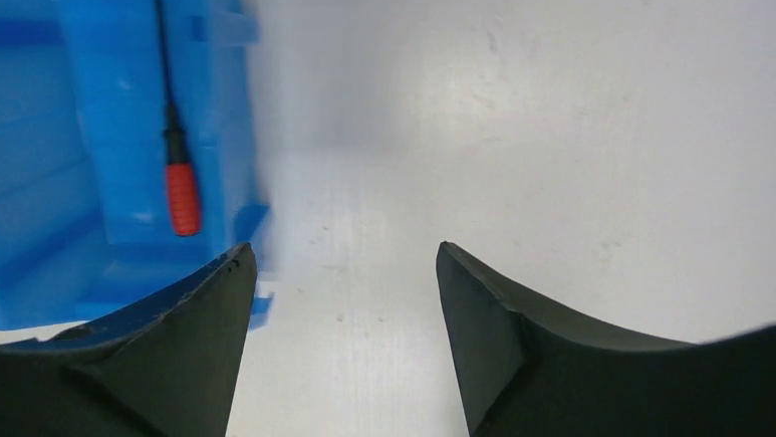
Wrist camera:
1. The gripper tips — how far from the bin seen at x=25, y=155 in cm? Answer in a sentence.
The fingertips are 23.6 cm from the bin seen at x=25, y=155.
